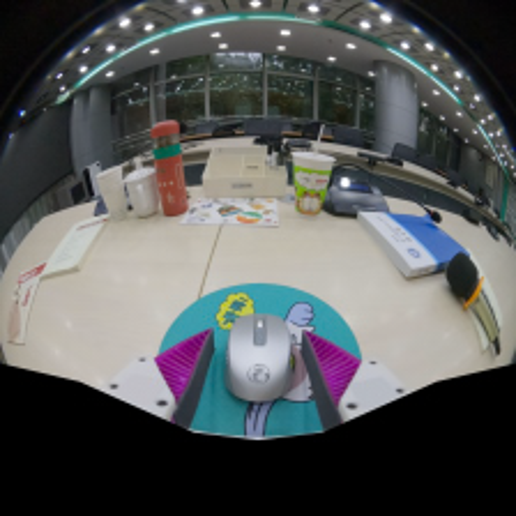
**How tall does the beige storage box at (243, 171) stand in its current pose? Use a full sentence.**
The beige storage box at (243, 171) stands 10.9 cm high.

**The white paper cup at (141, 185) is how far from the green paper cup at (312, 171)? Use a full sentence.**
Measured in 3D, the distance from the green paper cup at (312, 171) to the white paper cup at (141, 185) is 37.1 cm.

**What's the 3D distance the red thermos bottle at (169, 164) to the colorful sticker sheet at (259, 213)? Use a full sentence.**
distance from the red thermos bottle at (169, 164) to the colorful sticker sheet at (259, 213) is roughly 23.1 cm

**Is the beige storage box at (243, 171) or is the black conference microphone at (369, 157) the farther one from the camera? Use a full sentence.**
Of the pair the beige storage box at (243, 171) and the black conference microphone at (369, 157), the one farther out is the black conference microphone.

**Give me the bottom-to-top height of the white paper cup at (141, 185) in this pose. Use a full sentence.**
The white paper cup at (141, 185) stands 11.0 cm high.

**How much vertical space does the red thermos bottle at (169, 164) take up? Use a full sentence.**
As it sits, the red thermos bottle at (169, 164) is 20.6 cm tall.

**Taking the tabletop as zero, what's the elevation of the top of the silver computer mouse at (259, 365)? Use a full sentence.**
Measured up from the tabletop, the highest point of the silver computer mouse at (259, 365) is at 3.9 cm.

